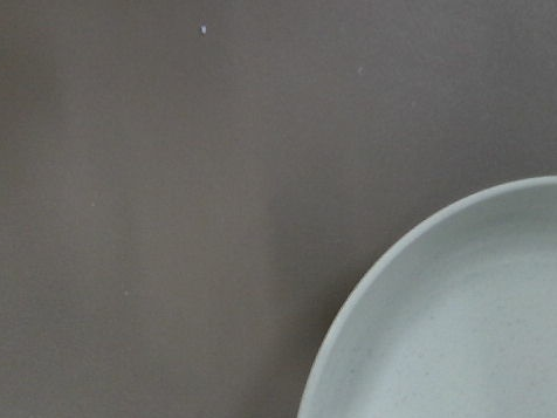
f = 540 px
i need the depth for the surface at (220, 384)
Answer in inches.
Its depth is about 7 in.

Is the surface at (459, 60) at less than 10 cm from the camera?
No.

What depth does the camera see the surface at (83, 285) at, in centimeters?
Its depth is about 18 cm.

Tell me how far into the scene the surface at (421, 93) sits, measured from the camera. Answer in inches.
That's 8 in.

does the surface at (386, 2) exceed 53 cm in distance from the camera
No.

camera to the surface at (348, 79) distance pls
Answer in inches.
Maybe 8 in.

